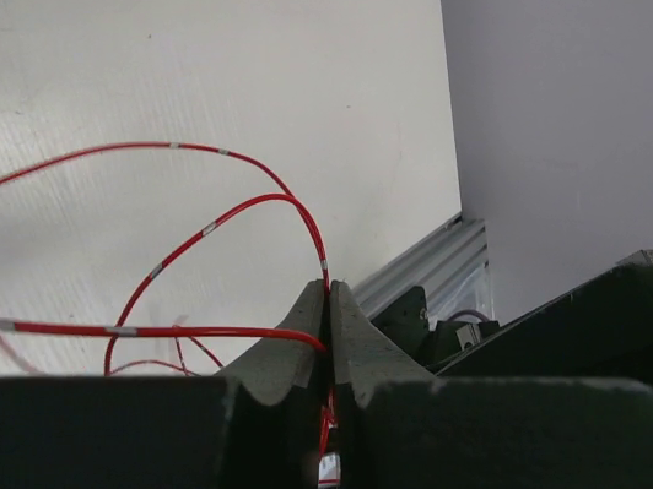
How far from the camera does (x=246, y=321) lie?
0.407m

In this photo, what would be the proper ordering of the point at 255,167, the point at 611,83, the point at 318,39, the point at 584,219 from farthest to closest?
1. the point at 584,219
2. the point at 611,83
3. the point at 318,39
4. the point at 255,167

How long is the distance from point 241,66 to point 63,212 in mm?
178

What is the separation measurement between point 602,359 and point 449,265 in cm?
55.2

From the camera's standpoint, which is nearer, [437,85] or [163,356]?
[163,356]

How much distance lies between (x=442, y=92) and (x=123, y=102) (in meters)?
0.447

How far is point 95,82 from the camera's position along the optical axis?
0.296 metres

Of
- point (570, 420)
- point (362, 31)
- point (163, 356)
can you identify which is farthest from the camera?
point (362, 31)

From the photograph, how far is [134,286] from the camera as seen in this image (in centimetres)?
32.7

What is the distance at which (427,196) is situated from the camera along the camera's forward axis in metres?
0.626

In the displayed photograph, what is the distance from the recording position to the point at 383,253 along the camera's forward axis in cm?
55.6

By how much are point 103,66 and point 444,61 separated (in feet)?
1.541

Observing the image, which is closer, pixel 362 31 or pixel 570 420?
pixel 570 420

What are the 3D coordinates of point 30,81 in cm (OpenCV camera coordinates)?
(-17.1, -9.4, 26.9)

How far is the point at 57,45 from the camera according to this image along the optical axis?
27.7 cm

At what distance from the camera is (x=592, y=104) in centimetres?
59.7

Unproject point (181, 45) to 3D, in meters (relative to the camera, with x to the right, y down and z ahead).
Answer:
(-0.106, -0.143, 0.338)

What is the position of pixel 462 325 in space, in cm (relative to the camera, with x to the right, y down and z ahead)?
(13.2, 8.1, 47.9)

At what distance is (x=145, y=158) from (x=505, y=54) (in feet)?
1.707

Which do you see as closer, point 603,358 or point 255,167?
point 603,358

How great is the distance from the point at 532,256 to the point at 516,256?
2.5 centimetres

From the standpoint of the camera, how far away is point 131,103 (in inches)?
12.40

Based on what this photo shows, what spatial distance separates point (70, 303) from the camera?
0.296m
